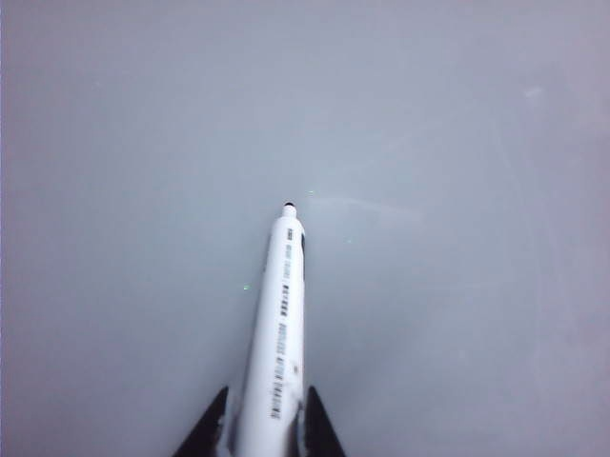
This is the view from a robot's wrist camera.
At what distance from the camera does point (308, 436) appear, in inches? Point (308, 436) sits about 3.1in away.
